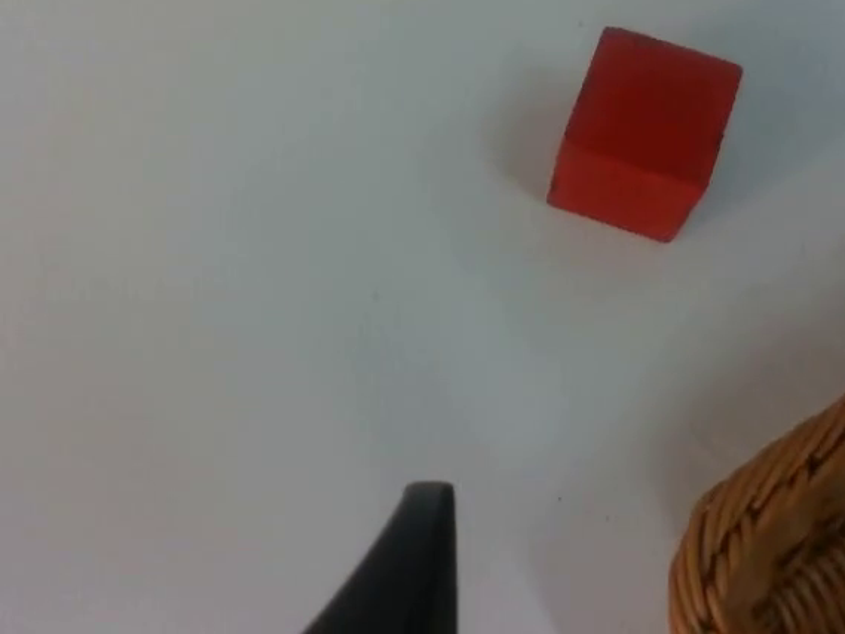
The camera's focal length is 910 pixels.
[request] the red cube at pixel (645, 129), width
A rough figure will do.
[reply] Roughly 48 mm
